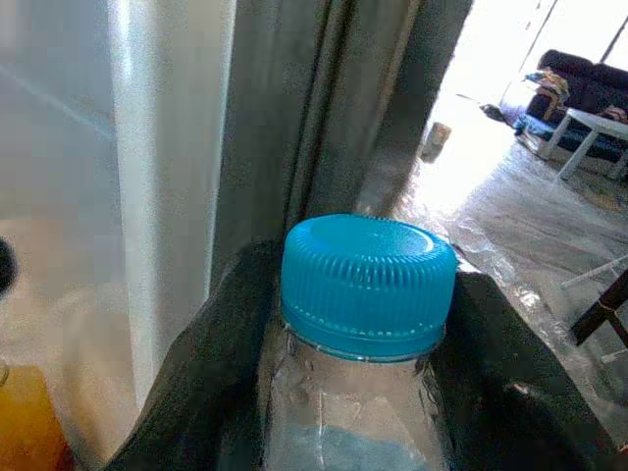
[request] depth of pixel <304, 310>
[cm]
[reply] around 6 centimeters
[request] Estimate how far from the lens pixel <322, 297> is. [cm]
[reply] around 6 centimeters
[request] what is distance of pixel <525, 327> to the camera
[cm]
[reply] around 7 centimeters
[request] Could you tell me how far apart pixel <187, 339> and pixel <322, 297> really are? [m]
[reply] around 0.02 meters
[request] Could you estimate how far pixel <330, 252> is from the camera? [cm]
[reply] around 6 centimeters
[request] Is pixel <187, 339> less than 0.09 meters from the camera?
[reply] yes
